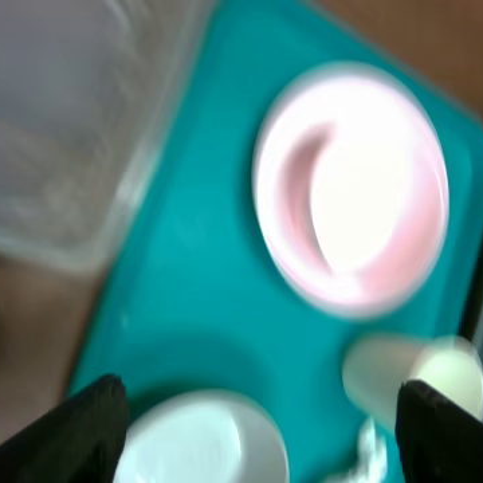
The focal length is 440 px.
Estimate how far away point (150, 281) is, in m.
0.29
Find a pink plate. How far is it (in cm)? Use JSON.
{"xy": [350, 176], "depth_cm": 35.4}
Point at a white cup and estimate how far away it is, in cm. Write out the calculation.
Location: (392, 360)
Opposite edges: (345, 388), (482, 370)
Size in pixels = sqrt((482 - 345)**2 + (388 - 370)**2) = 138 px
True size ~ 10.1 cm
Distance = focal length * true size / size in pixels = 440 * 10.1 / 138 = 32.2 cm
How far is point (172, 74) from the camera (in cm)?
29.4
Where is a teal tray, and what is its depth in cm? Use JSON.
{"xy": [204, 324], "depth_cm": 30.7}
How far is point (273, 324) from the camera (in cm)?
33.1
